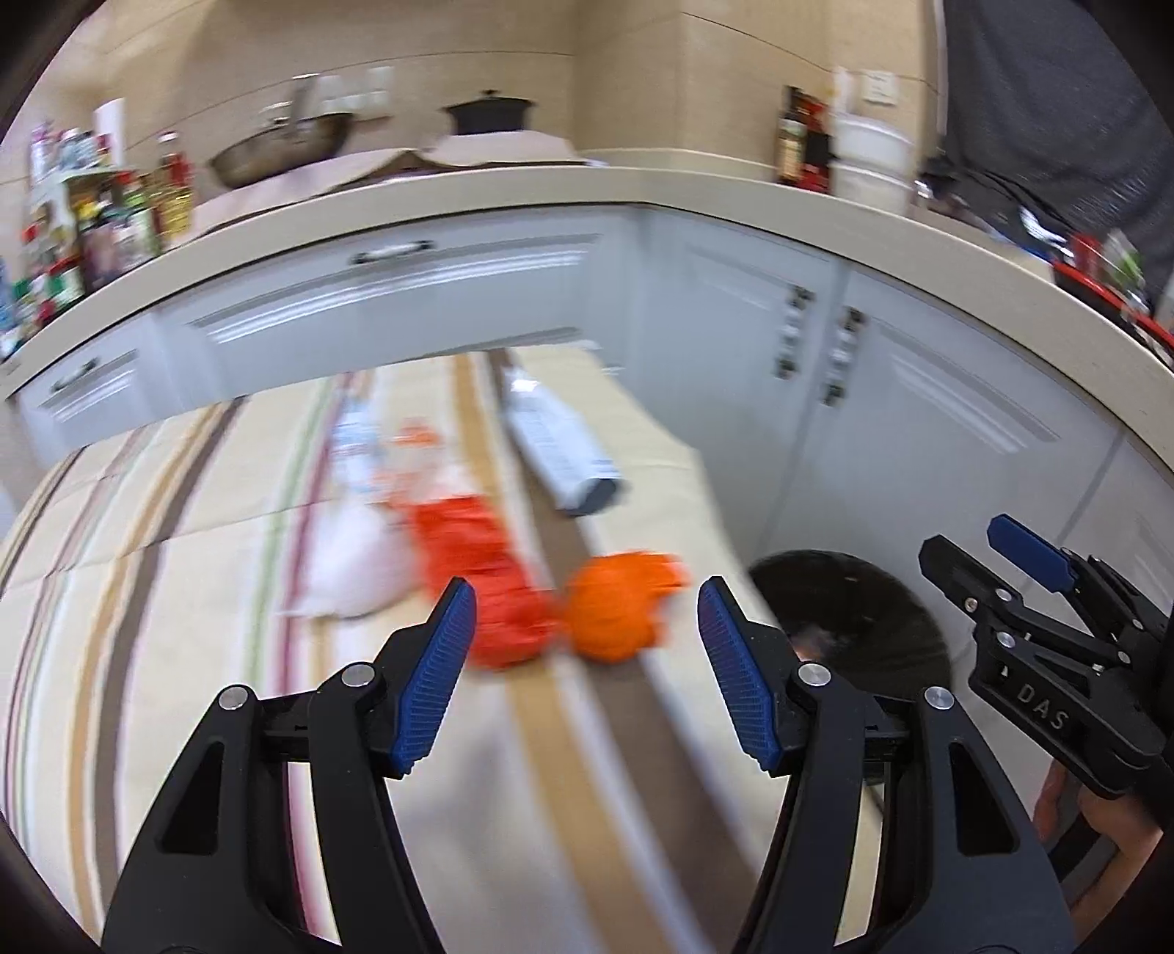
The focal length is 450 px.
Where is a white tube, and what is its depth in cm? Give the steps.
Position in the image: (560, 452)
Endpoints: (526, 458), (583, 421)
Size in pixels = sqrt((583 - 526)**2 + (458 - 421)**2) = 68 px
Physical size ~ 4.1 cm
Depth = focal length * physical size / size in pixels = 450 * 4.1 / 68 = 27.1 cm
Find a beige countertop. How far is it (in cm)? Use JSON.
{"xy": [660, 194], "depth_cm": 59.4}
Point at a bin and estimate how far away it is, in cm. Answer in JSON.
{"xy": [850, 612], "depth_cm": 45.1}
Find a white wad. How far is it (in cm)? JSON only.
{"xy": [353, 561], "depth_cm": 17.7}
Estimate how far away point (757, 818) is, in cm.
12.0
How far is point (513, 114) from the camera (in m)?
0.672
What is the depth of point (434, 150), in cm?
61.3
